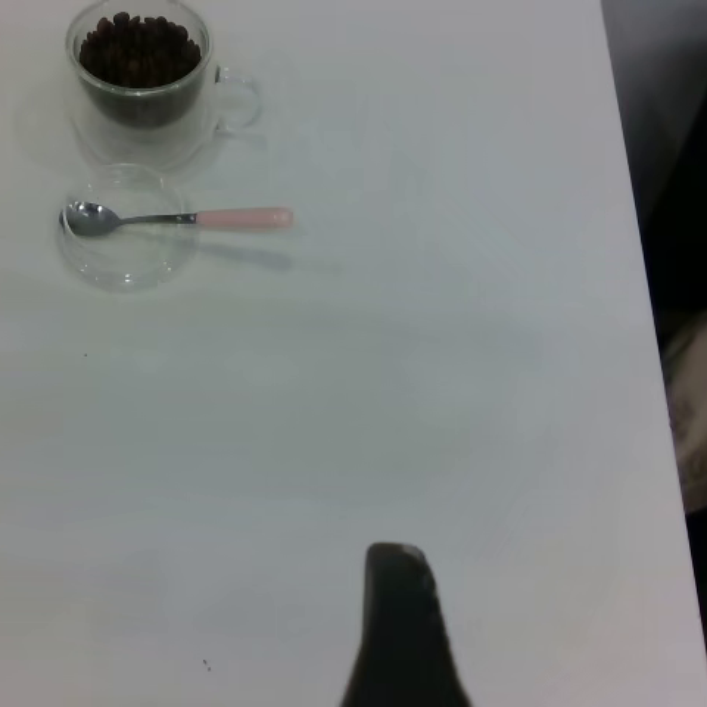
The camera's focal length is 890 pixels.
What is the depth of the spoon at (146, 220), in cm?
55.8
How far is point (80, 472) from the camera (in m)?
0.49
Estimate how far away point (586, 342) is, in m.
0.54
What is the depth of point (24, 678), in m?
0.43
